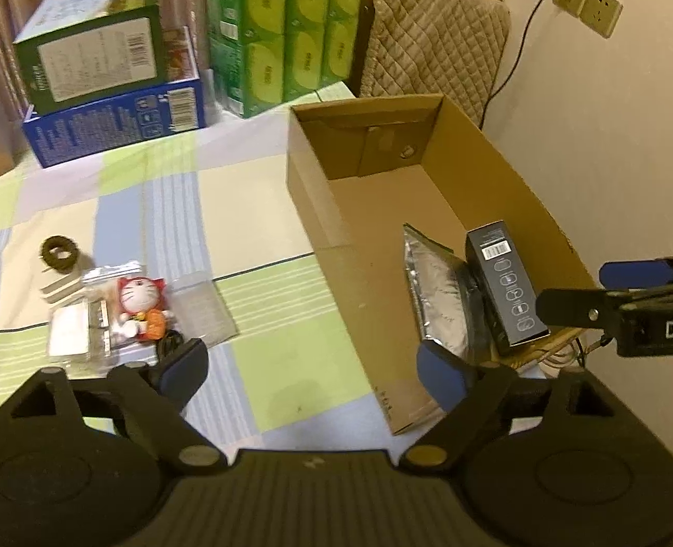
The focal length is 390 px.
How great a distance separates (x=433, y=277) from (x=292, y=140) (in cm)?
21.2

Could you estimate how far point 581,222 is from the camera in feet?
2.538

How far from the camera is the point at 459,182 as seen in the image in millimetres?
487

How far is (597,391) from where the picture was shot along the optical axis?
7.6 cm

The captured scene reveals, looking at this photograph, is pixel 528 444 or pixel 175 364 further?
pixel 175 364

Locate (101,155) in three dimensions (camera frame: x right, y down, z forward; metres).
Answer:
(-0.350, -0.173, 0.483)

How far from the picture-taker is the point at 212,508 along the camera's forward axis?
0.048 meters

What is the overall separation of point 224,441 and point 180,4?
144.5 cm

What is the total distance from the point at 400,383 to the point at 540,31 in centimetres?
84.8

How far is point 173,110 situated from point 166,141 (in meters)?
0.049

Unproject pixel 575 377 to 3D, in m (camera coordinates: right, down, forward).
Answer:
(0.061, 0.027, 0.082)

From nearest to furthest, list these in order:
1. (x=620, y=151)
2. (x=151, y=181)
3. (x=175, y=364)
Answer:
1. (x=175, y=364)
2. (x=151, y=181)
3. (x=620, y=151)

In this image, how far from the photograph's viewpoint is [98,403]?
80 millimetres

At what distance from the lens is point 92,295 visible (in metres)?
0.363

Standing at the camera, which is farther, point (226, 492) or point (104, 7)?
point (104, 7)

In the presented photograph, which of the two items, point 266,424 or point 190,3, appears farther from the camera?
point 190,3

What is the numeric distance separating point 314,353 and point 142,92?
41.0 centimetres

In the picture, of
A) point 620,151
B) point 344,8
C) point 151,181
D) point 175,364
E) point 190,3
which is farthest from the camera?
point 190,3

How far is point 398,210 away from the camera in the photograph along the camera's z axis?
1.655 feet

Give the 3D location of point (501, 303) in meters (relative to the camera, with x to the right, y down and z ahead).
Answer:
(0.159, 0.030, 0.351)

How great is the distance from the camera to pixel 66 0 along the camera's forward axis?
35.5cm

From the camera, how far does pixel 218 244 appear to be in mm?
439

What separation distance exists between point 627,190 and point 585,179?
11.5 centimetres
